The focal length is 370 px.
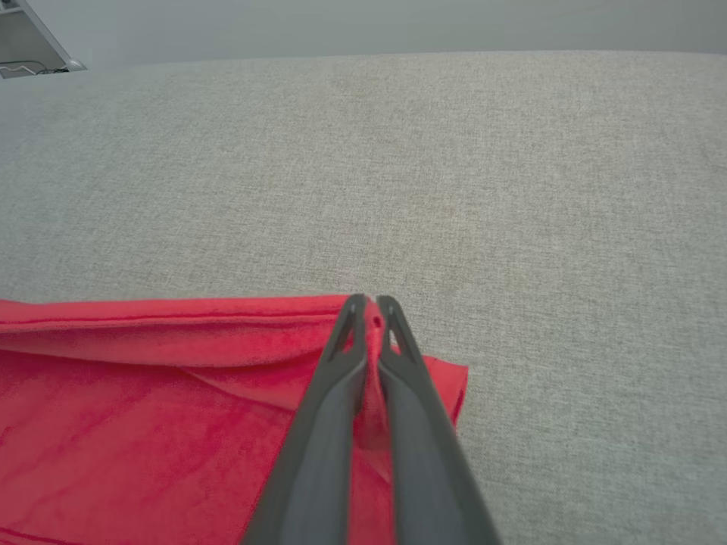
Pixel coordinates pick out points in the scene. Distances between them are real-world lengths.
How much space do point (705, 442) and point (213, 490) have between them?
0.198 m

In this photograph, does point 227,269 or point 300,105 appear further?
point 300,105

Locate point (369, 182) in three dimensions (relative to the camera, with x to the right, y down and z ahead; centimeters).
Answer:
(0.3, -5.6, 23.1)

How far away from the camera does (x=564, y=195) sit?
0.209 meters

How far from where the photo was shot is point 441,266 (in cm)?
19.4

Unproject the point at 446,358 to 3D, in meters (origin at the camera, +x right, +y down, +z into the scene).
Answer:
(0.038, 0.039, 0.170)

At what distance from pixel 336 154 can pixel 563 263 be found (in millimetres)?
153

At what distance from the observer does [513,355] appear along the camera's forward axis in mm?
167

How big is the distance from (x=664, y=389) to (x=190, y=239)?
252 millimetres

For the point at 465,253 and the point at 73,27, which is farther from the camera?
the point at 73,27

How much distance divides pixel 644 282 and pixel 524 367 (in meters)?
0.075

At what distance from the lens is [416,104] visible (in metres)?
0.271

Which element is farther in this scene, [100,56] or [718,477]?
[100,56]

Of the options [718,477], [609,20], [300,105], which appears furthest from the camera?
[609,20]

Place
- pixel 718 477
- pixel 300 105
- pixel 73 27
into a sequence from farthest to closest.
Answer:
pixel 73 27 > pixel 300 105 > pixel 718 477

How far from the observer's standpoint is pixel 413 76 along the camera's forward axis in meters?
0.299

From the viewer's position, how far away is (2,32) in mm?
1701

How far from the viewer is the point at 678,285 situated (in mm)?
175

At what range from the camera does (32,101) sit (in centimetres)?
37.0

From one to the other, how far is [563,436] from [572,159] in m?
0.160

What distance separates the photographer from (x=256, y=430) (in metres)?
0.160

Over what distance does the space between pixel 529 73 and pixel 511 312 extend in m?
0.209

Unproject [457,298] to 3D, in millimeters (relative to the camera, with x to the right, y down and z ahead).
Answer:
(46, 13, 184)
